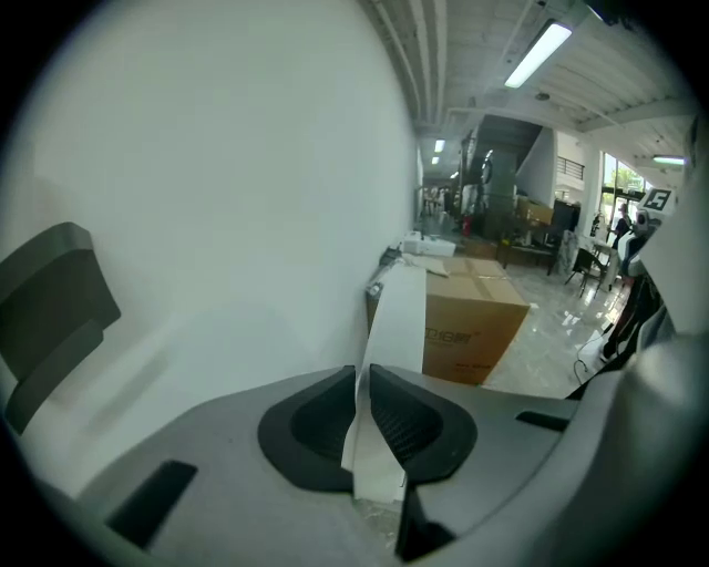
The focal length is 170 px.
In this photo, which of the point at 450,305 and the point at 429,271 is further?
the point at 429,271

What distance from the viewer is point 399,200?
148.3cm

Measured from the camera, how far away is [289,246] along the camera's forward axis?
334mm

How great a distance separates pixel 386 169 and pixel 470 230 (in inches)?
117.42

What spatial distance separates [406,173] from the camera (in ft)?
5.783

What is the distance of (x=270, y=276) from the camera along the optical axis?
0.297m

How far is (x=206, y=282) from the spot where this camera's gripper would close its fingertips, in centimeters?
24.2

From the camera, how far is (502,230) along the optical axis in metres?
2.508

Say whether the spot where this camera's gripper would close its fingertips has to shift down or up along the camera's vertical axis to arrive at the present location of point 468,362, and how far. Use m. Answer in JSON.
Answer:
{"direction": "down", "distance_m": 0.400}

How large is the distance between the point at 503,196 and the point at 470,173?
1387mm

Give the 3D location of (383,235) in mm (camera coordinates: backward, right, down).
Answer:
(-1067, 149, -328)

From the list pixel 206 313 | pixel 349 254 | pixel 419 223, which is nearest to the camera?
pixel 206 313

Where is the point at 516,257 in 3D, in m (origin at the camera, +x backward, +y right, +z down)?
(-2.389, 2.843, -0.509)

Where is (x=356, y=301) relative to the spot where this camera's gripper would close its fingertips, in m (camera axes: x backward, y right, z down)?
(-0.628, -0.030, 0.021)

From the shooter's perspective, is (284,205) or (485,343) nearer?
(284,205)

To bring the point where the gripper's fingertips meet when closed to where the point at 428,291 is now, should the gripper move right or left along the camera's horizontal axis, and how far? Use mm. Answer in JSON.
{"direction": "right", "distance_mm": 302}

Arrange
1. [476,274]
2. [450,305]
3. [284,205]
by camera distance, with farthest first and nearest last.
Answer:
[476,274]
[450,305]
[284,205]

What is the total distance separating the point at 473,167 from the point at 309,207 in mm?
4693

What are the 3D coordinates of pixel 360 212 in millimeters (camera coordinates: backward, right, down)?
(-669, -3, -308)

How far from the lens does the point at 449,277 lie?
866 mm

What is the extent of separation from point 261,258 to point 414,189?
354.0 centimetres

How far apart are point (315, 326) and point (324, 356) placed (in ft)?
0.429

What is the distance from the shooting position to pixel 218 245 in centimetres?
19.5

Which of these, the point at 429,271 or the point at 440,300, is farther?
the point at 429,271

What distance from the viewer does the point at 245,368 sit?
250 mm

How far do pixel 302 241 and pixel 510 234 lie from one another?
3.613m

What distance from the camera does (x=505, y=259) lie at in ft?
7.935
